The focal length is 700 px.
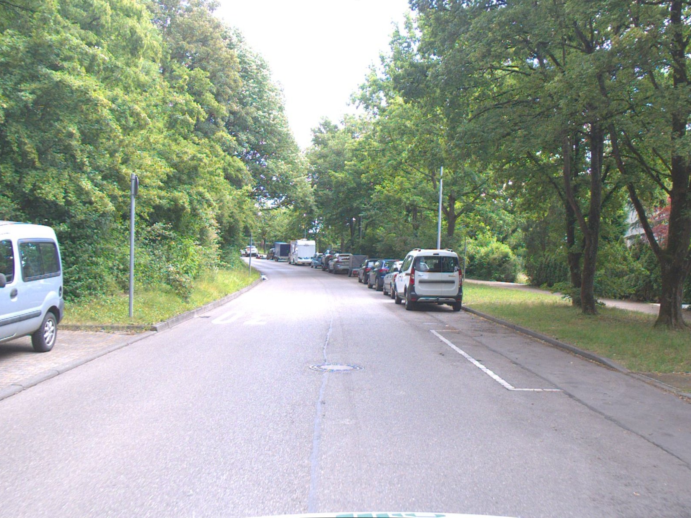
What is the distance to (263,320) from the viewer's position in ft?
56.6

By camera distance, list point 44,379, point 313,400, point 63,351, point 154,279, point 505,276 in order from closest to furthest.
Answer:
point 313,400
point 44,379
point 63,351
point 154,279
point 505,276

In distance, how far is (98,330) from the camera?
13.1m

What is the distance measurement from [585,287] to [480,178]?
1677cm

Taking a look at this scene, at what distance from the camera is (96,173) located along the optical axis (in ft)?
49.8

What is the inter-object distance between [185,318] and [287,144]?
1400 inches

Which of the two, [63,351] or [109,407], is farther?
[63,351]

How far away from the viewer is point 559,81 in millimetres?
10705

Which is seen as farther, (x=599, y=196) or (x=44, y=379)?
(x=599, y=196)

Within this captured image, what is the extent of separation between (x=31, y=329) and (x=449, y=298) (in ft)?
44.2

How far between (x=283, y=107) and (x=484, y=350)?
135 ft

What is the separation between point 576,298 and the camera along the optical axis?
20.2 metres

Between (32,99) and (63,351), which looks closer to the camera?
(63,351)

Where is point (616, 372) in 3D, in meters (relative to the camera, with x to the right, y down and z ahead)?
(3.82, 1.53, 9.79)

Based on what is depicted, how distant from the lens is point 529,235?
3742 cm

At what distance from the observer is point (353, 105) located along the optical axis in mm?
35703

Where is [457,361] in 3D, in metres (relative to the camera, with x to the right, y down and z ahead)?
(1.71, 1.49, 10.66)

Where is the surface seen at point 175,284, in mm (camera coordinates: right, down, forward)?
(-4577, 658, 18790)

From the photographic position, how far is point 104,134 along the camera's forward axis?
16.5 metres

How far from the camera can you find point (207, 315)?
18352 mm

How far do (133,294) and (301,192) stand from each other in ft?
117

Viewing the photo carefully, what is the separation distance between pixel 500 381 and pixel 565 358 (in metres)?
2.87

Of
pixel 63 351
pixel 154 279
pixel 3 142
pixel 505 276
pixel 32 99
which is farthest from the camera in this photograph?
pixel 505 276
